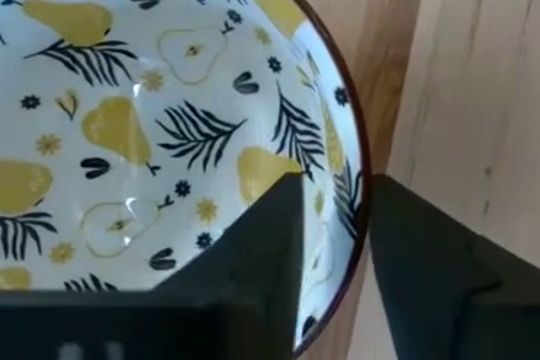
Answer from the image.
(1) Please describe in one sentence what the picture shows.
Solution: The picture shows a white dish with a dark rim, decorated with yellow pears and dark leaves, resting on a wooden surface with two gripper fingers at its edge.
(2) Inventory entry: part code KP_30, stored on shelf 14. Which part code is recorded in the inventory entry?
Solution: KP_30
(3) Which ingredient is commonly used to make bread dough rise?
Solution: Yeast
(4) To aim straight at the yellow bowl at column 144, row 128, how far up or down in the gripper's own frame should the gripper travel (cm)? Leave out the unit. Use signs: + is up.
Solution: +0.3
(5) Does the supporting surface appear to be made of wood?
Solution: Yes, it appears to be made of wood.
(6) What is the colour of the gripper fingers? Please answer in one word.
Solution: Black
